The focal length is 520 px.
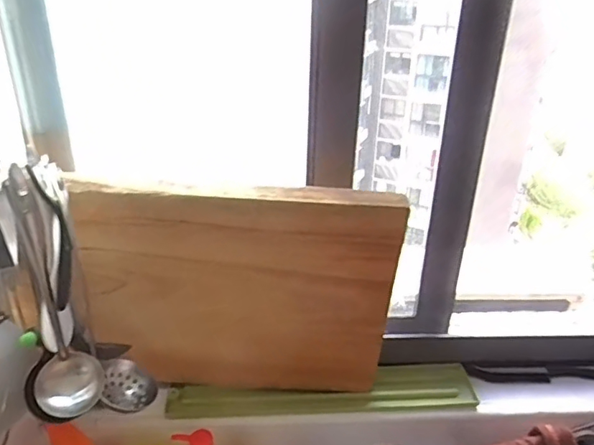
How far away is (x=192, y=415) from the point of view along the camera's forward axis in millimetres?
727

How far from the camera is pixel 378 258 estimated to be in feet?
2.003

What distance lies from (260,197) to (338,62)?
181mm

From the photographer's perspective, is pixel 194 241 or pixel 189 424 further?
pixel 189 424

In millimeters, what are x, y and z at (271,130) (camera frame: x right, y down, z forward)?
(-34, -121, 691)

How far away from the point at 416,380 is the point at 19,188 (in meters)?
0.608

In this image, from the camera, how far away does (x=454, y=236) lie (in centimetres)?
75.5

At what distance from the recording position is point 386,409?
760 millimetres

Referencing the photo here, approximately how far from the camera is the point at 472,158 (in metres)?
0.685

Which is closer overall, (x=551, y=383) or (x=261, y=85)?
(x=261, y=85)

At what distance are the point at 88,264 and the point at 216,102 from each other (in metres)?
0.262

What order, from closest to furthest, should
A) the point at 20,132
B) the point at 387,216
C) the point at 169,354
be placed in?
the point at 387,216 → the point at 20,132 → the point at 169,354

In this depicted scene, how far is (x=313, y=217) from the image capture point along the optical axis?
580mm

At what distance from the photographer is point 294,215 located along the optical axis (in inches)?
22.81

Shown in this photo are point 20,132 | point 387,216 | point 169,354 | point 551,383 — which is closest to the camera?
point 387,216

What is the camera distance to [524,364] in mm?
820

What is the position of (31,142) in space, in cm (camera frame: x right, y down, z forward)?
(-33.1, -10.0, 64.3)

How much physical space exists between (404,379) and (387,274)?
24.6 cm

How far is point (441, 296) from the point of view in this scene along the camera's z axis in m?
0.805

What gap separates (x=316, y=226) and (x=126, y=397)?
28.6 cm

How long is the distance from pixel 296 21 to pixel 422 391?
54.2 cm

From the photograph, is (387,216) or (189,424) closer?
(387,216)

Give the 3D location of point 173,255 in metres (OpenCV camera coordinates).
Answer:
(-0.147, 0.039, 0.615)
